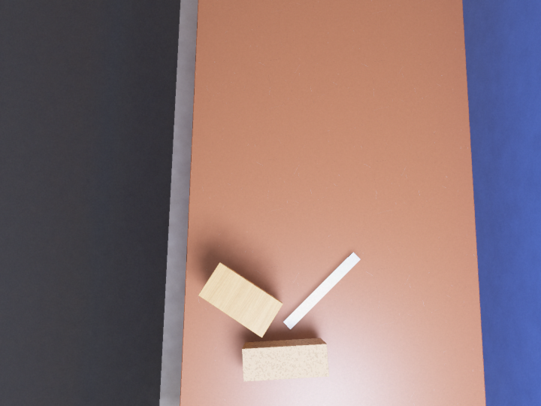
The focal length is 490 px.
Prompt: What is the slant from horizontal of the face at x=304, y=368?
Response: 0°.

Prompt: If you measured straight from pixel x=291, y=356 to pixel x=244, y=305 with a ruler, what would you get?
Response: 6 inches.

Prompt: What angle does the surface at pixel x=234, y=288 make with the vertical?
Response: 90°.

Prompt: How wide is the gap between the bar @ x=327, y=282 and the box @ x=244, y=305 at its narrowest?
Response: 1 inch.

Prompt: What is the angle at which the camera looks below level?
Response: 80°.

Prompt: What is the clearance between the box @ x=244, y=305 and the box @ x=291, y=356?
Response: 1 inch.

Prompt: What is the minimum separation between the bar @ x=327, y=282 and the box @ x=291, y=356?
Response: 1 inch.

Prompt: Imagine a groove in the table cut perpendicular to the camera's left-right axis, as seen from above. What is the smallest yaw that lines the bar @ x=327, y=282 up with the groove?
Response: 47°.

